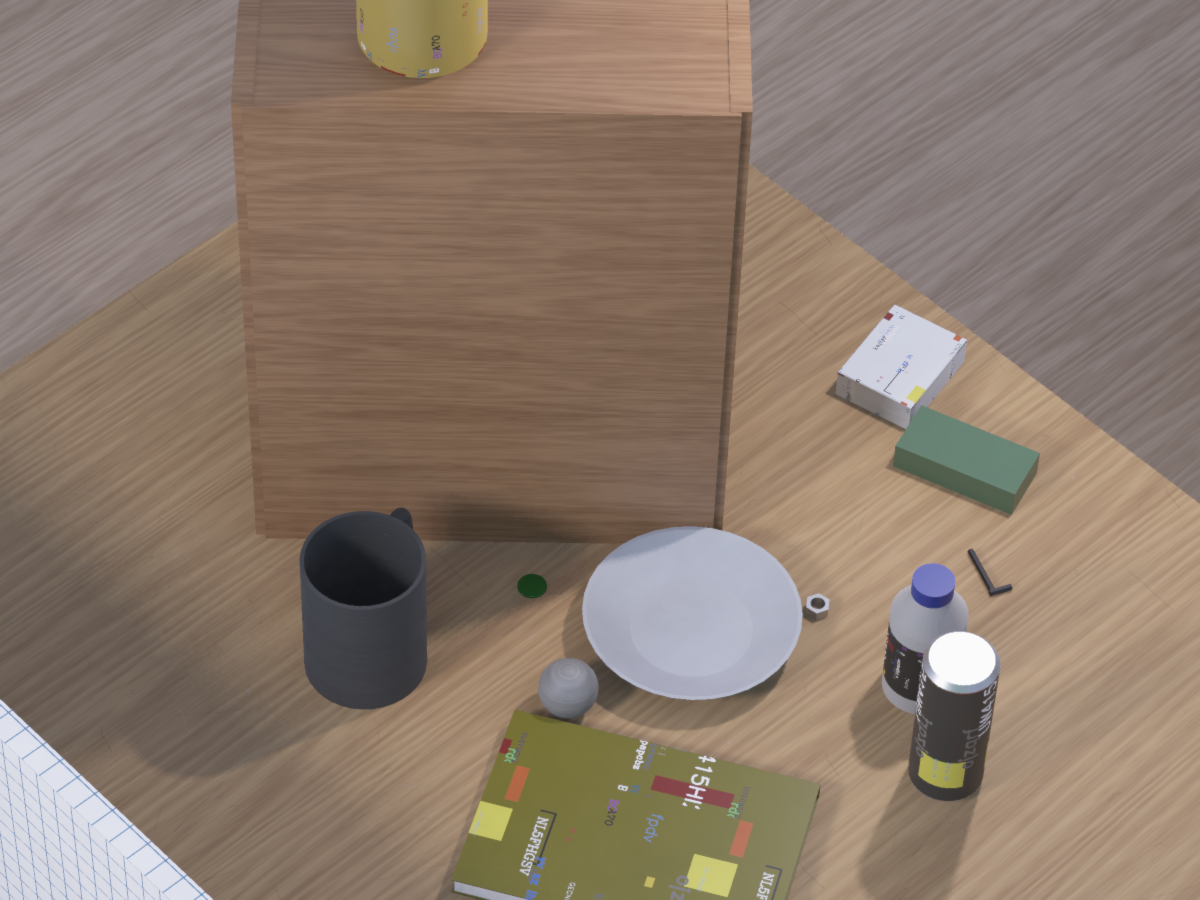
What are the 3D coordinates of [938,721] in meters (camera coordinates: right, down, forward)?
(0.231, 0.186, 2.938)

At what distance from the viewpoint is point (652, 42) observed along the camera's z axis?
2855 mm

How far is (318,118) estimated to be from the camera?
281.4 cm

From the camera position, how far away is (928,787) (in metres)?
2.997

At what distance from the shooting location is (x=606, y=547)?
314.9cm

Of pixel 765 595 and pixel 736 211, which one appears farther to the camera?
pixel 765 595

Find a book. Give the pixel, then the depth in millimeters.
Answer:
[629,821], 2972 millimeters

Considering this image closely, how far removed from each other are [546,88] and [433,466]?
0.370 m

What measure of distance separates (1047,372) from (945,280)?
0.164m

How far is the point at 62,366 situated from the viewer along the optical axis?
3250mm

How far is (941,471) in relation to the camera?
3183mm

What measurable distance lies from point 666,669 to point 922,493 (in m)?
0.257

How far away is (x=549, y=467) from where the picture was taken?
3.085 metres

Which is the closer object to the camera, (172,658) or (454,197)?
(454,197)

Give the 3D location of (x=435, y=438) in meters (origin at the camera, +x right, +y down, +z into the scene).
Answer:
(-0.117, -0.008, 3.061)

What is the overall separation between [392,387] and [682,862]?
39.1 cm

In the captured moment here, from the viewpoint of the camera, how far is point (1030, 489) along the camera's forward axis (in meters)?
3.194

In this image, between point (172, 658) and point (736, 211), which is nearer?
point (736, 211)

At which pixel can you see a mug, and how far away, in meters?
(364, 608), 2.961 meters
